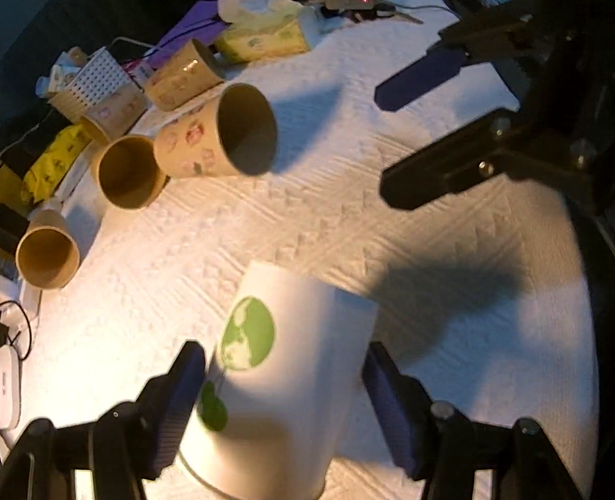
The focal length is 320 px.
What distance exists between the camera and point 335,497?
119 millimetres

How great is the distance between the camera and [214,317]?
0.622 ft

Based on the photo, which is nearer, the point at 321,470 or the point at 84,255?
the point at 321,470

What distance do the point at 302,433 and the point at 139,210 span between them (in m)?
0.263

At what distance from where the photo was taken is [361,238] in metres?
0.187

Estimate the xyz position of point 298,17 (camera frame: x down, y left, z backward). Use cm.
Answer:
(-26.1, 0.4, -28.4)

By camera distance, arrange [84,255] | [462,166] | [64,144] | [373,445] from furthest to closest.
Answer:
[64,144], [84,255], [373,445], [462,166]

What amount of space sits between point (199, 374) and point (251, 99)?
0.664 ft

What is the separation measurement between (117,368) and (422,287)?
0.709 feet

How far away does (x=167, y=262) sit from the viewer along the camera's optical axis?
8.87 inches

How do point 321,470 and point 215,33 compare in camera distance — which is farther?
point 215,33

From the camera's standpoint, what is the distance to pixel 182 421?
0.079 metres

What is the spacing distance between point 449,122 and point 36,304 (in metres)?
0.452

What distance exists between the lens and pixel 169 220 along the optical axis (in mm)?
248

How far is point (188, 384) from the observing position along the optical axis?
8.9cm

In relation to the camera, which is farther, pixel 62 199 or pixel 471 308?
pixel 62 199

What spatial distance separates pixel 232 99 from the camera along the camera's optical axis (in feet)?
0.698

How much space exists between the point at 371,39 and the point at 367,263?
280 mm

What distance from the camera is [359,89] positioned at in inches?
10.11

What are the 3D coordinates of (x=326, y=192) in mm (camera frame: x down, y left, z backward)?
(-39, -13, -212)

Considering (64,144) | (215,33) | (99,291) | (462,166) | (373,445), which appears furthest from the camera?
(215,33)

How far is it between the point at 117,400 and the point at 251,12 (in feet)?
1.412

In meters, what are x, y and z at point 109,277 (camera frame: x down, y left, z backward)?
(0.022, 0.176, -0.240)
